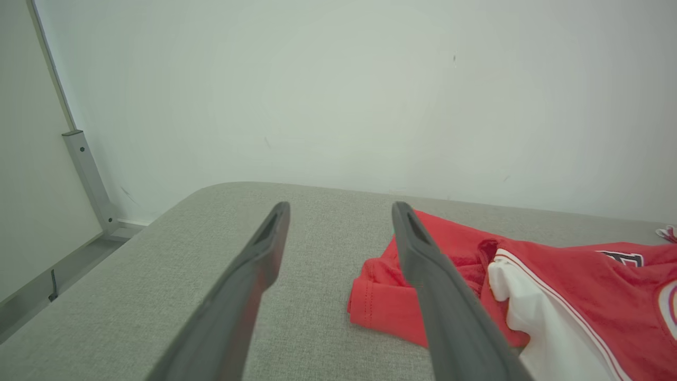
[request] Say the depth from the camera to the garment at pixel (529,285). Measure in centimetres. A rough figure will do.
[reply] 20 centimetres
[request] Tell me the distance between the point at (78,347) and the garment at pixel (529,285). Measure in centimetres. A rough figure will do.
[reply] 37 centimetres
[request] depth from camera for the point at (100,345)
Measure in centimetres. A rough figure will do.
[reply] 20 centimetres
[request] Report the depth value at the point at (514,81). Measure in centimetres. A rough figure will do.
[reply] 50 centimetres
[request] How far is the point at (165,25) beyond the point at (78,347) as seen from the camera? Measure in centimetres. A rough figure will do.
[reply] 34 centimetres
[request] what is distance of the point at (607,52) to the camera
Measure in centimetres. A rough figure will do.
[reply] 46 centimetres
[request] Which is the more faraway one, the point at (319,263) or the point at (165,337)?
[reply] the point at (319,263)
